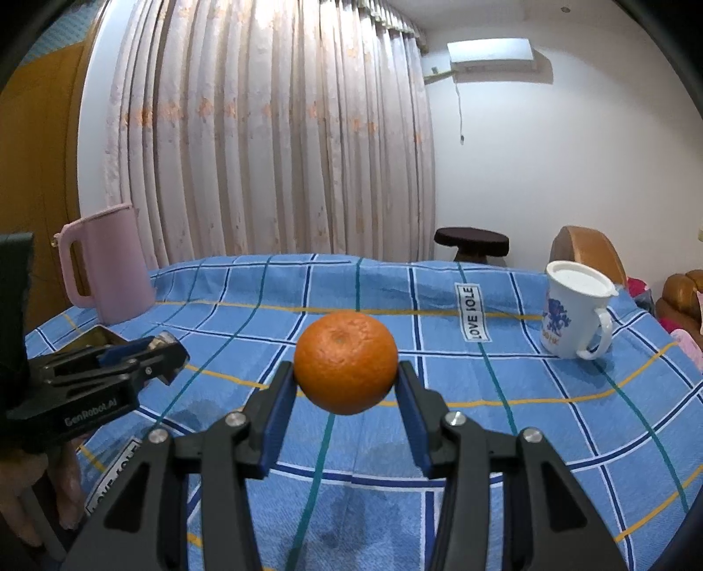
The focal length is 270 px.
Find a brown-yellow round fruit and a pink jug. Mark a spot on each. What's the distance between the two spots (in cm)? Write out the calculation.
Brown-yellow round fruit: pixel (345, 361), depth ≈ 10.2 cm
Pink jug: pixel (123, 292), depth ≈ 38.1 cm
Gap in the image plane ≈ 41.6 cm
Depth gap = 38.1 - 10.2 = 27.9 cm
Total distance = √(gap in the image plane² + depth gap²) = √(41.6² + 27.9²) = 50.1 cm
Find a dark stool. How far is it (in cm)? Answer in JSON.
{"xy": [474, 242], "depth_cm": 179.5}
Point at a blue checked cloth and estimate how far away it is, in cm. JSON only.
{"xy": [345, 498], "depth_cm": 13.9}
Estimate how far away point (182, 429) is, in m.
0.185
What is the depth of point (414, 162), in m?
2.014
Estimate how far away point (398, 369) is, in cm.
10.9
